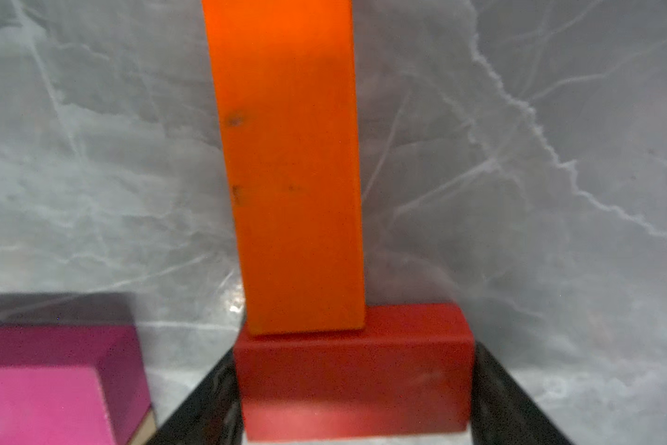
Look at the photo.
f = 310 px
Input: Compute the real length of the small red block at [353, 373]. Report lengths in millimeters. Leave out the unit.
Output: 60
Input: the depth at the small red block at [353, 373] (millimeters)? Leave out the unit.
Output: 80
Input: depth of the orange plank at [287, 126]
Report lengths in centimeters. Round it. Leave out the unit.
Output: 7
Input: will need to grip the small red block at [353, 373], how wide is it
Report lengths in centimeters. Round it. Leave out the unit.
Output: 3
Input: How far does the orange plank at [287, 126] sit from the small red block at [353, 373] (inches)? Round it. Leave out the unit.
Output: 2
